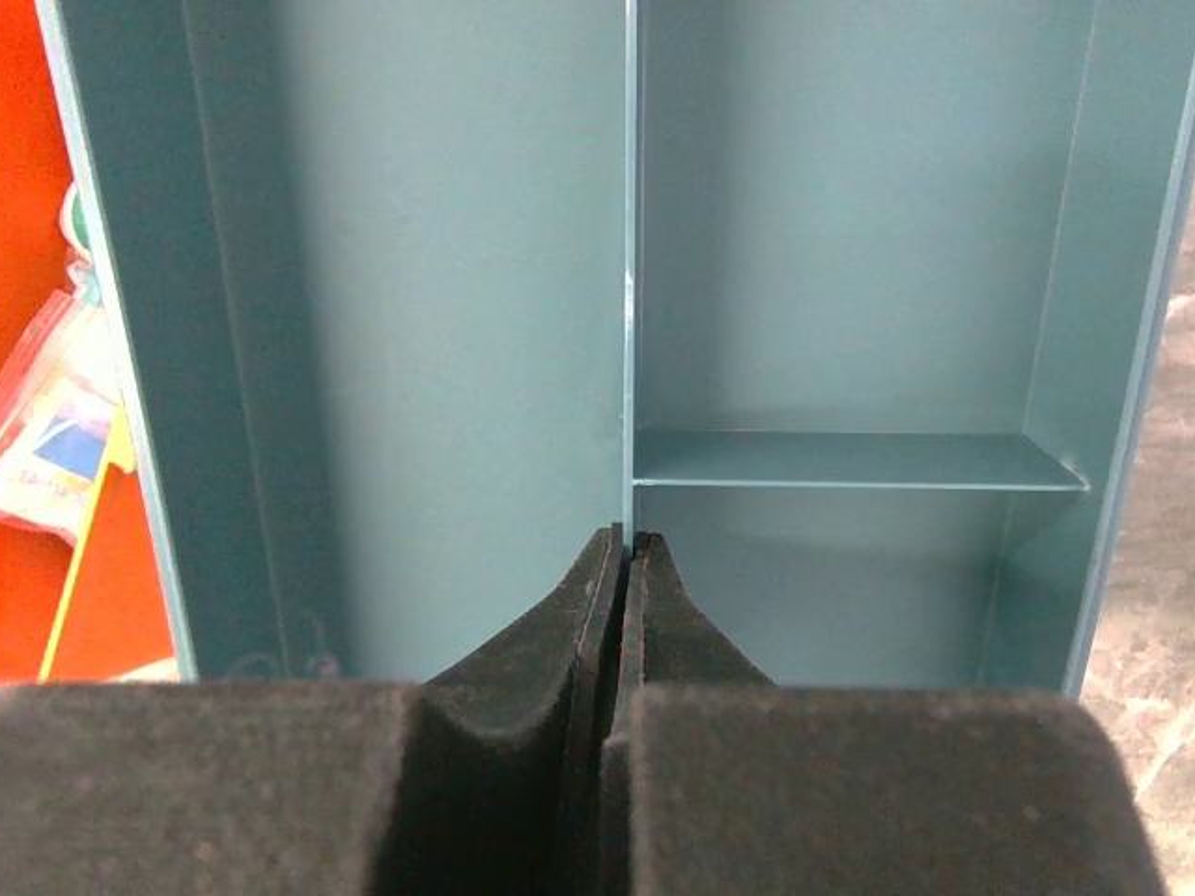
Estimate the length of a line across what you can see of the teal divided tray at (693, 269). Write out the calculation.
Actual size: about 15.4 cm
Opposite edges: (129, 346), (1154, 346)
Apparent size = 1154 - 129 = 1025 px
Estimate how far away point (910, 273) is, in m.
0.144
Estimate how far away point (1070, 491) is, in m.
0.135
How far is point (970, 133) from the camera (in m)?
0.137
